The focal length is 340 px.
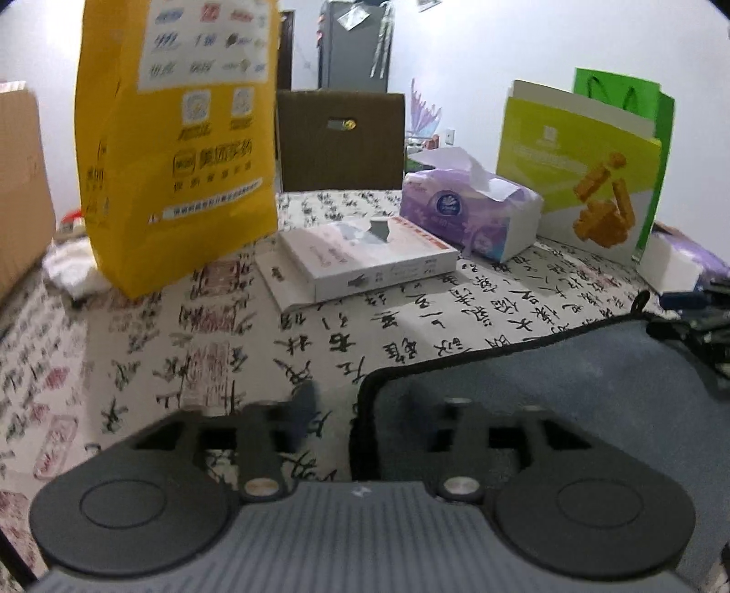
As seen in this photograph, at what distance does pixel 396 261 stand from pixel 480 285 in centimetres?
7.8

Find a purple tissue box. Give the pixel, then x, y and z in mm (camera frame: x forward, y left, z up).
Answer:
(469, 210), at (303, -100, 89)

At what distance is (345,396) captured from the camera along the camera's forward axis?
0.173 metres

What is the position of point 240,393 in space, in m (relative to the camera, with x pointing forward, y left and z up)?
(0.169, 0.066, -0.047)

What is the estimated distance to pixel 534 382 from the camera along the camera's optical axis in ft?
0.562

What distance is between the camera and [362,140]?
0.943 metres

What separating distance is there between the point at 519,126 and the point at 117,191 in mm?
410

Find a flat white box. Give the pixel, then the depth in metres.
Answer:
(361, 260), 0.252 metres

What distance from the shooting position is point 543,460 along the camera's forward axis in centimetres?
6.1

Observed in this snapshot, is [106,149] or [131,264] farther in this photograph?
[131,264]

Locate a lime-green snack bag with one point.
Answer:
(579, 169)

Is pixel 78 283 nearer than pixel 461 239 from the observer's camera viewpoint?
Yes

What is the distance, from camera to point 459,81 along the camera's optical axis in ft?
4.720

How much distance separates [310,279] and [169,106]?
159mm

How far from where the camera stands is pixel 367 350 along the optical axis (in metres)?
0.204

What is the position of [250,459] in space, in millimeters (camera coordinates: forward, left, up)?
(67, 25, -34)

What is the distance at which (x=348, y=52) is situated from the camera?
222.2 cm

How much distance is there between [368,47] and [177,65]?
2836 mm

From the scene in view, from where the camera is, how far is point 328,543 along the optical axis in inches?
1.74

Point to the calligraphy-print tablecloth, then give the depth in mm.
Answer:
(151, 356), 184 mm

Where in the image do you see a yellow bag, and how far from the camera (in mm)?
(178, 137), 188 mm

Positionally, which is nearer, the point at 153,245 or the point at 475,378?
the point at 475,378
